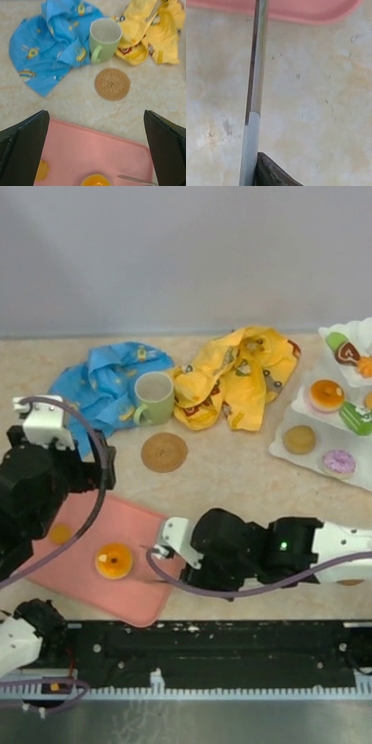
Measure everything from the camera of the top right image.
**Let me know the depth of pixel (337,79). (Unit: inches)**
10.0 in

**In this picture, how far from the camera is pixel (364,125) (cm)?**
26.7 cm

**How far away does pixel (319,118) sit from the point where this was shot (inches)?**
10.1 in

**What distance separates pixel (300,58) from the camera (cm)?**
24.3 cm

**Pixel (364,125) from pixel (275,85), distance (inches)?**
3.0 in

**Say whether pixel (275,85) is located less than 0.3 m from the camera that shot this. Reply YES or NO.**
YES

